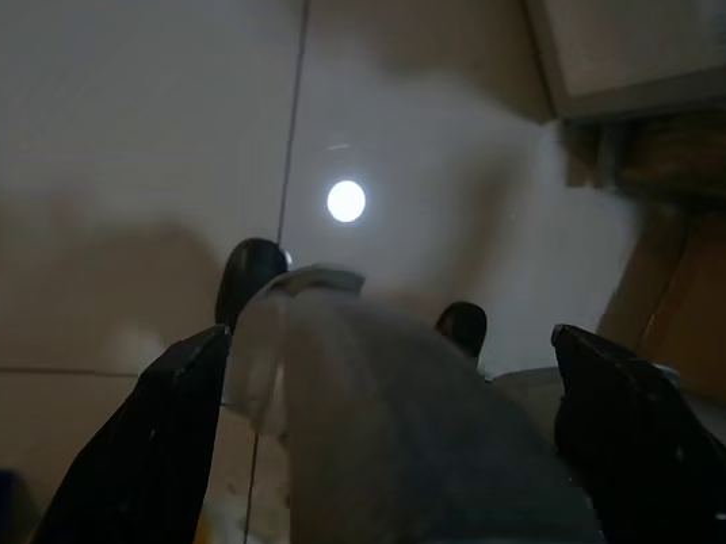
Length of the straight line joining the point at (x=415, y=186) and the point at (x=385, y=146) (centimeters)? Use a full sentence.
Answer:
Measured point to point, the point at (x=415, y=186) and the point at (x=385, y=146) are 5.7cm apart.
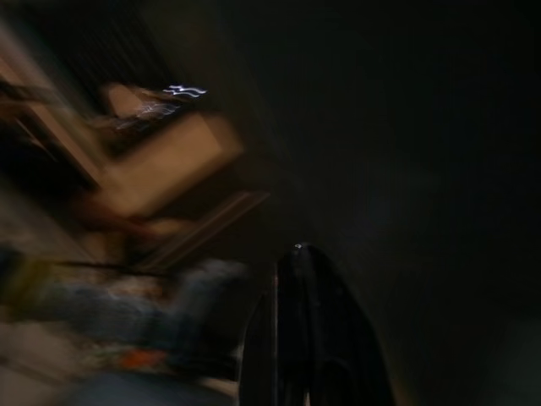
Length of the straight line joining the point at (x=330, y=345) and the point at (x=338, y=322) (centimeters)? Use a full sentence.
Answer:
Measured point to point, the point at (x=330, y=345) and the point at (x=338, y=322) are 0.6cm apart.
